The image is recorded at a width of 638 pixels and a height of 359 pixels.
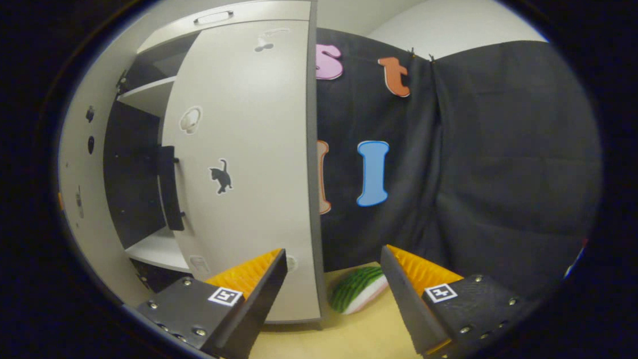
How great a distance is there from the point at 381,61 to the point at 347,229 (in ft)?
2.980

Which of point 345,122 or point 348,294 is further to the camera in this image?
point 345,122

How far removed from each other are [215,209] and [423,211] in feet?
2.941

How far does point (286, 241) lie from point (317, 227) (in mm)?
59

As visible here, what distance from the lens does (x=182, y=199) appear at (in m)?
0.242

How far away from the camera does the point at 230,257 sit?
0.268 metres

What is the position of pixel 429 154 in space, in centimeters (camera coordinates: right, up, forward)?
(54.2, 13.9, 76.7)

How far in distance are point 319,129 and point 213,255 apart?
0.567 meters

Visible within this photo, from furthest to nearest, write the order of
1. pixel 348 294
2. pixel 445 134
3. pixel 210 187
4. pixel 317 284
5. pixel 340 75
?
pixel 445 134 → pixel 340 75 → pixel 348 294 → pixel 317 284 → pixel 210 187

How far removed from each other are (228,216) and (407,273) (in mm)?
264

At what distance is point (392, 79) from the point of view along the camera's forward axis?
0.688 meters

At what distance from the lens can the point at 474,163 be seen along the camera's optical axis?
23.89 inches

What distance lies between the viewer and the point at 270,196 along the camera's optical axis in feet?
0.905

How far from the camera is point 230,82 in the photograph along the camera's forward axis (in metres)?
0.242

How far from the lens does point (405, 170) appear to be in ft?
2.478

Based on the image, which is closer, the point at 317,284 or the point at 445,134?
the point at 317,284

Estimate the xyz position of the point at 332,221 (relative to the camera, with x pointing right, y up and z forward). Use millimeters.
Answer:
(55, -196, 721)

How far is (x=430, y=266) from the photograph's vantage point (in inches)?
3.82

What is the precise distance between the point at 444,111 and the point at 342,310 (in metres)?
1.107

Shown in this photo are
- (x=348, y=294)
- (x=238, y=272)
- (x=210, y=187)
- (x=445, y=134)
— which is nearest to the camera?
(x=238, y=272)

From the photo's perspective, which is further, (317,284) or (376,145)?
(376,145)

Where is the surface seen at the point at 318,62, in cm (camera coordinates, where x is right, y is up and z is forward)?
(-1.1, 54.5, 60.6)

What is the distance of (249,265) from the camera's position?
0.115m
